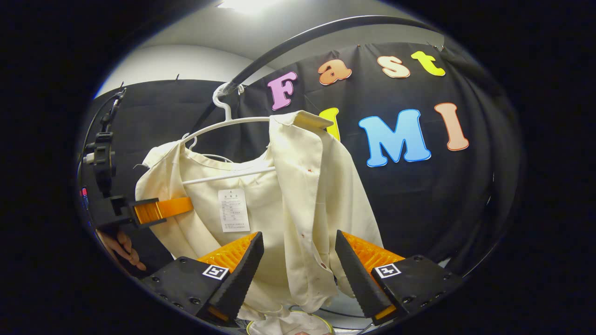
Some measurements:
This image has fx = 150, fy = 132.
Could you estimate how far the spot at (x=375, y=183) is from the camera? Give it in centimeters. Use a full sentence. Looking through the camera, the spot at (x=375, y=183) is about 67.6 centimeters away.
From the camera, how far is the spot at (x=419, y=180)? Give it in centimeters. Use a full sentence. From where the picture was taken, the spot at (x=419, y=180) is about 55.6 centimeters away.
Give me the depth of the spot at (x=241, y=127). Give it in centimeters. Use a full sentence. From the lens, the spot at (x=241, y=127) is about 117.4 centimeters away.
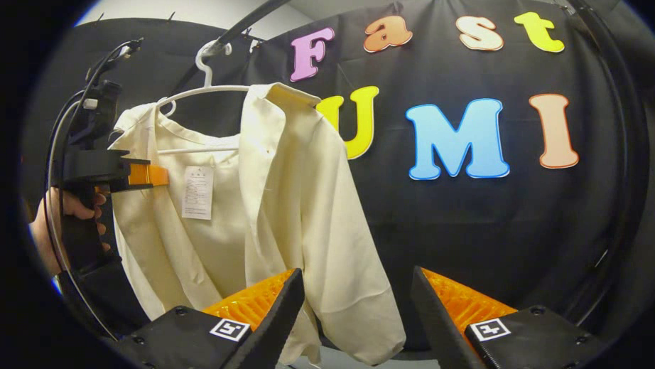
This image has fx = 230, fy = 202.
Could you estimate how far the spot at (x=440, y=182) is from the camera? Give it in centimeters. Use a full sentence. Looking through the camera, the spot at (x=440, y=182) is about 67.5 centimeters away.
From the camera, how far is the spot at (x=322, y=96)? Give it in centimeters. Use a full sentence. From where the picture was taken, the spot at (x=322, y=96) is about 91.0 centimeters away.
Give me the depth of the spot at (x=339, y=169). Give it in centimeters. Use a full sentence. From the lens, the spot at (x=339, y=169) is about 30.0 centimeters away.
